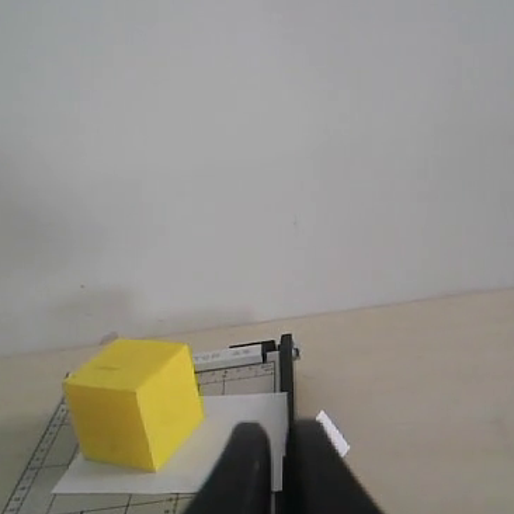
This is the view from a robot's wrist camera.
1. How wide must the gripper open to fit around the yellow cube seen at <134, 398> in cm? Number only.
8.4
